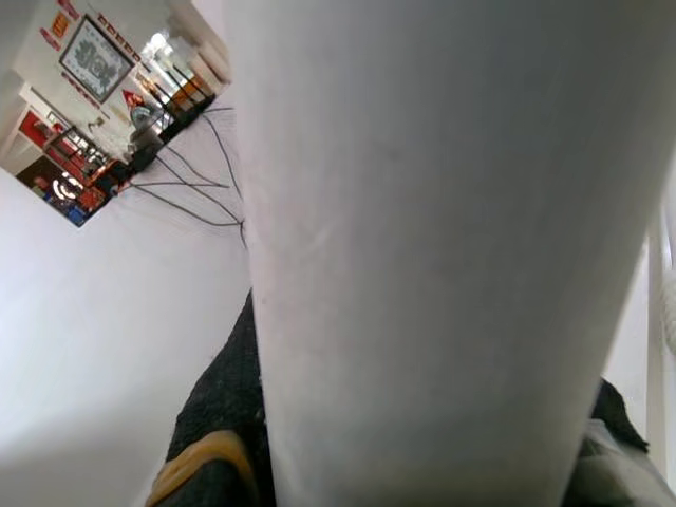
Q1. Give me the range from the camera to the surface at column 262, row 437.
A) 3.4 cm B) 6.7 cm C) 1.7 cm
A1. B

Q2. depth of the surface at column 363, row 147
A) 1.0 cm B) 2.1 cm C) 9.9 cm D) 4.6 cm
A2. D

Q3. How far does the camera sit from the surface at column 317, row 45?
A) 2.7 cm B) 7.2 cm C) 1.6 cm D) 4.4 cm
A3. D

